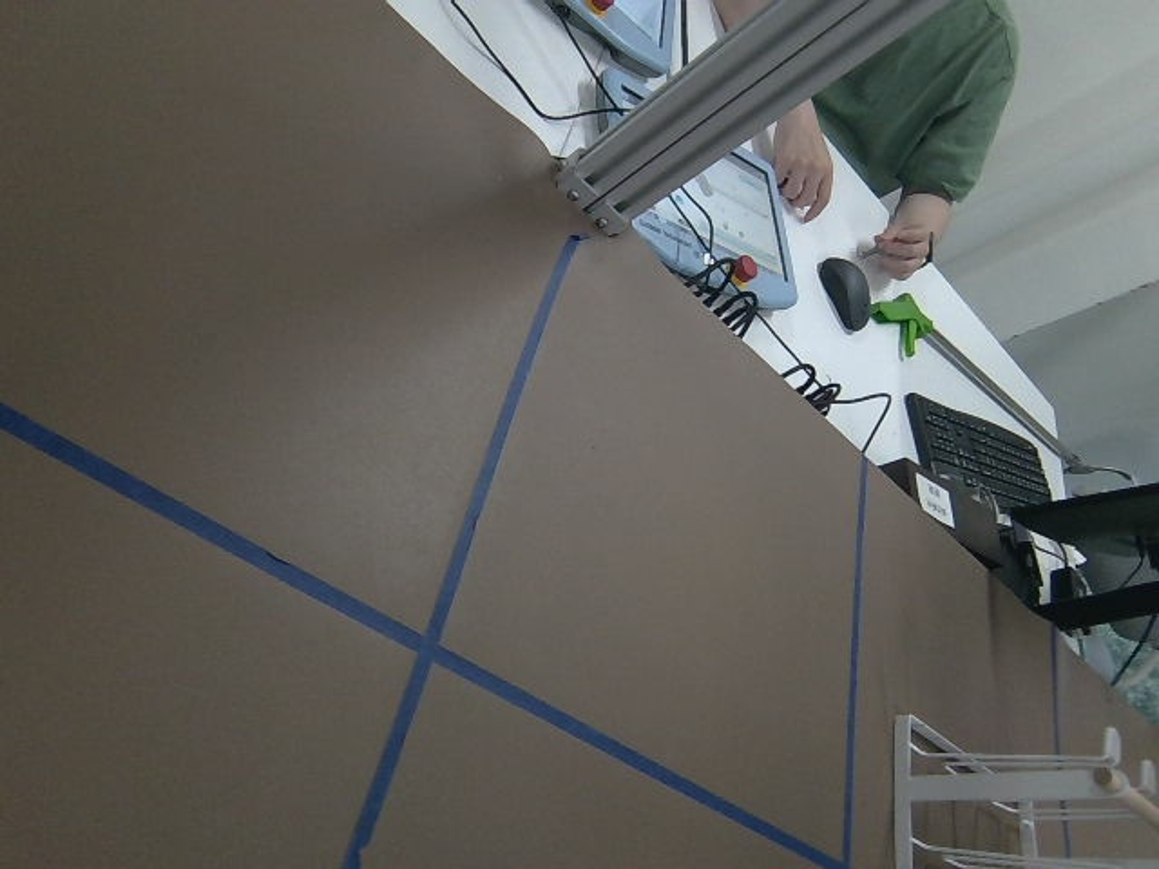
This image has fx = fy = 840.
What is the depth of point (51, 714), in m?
0.335
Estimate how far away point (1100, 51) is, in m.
2.291
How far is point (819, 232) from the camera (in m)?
1.210
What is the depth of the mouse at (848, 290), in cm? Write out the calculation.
True span: about 10.1 cm
Edge pixels: (833, 258), (865, 323)
Apparent span = sqrt((865 - 833)^2 + (323 - 258)^2) = 72 px
Depth = focal length * true span / apparent span = 840 * 10.1 / 72 = 117.8 cm
